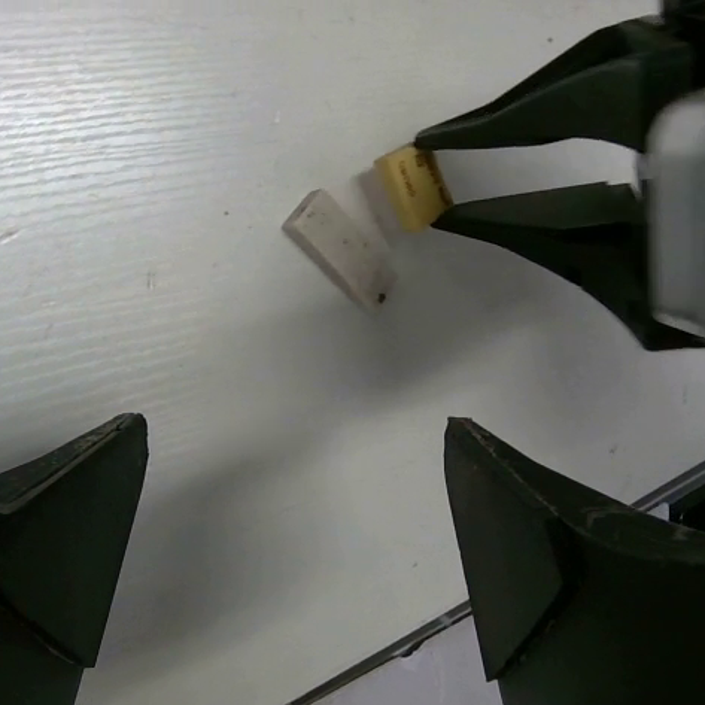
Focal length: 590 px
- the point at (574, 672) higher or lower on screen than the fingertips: lower
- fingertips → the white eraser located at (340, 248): 0.11 m
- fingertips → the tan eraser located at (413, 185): 0.13 m
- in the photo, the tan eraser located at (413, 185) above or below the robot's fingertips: above
